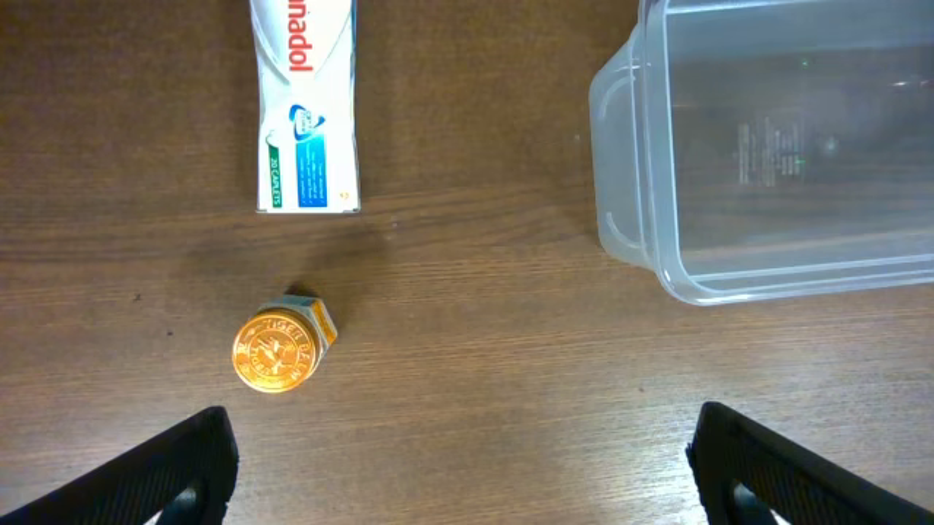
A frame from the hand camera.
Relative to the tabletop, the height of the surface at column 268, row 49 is 1.3 inches.
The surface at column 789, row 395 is 0.0 inches above the tabletop.
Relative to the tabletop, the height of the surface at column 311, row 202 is 1.2 inches.
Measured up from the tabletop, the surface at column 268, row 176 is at 1.2 inches.
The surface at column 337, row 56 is 1.2 inches above the tabletop.
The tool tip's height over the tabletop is 7.2 inches.
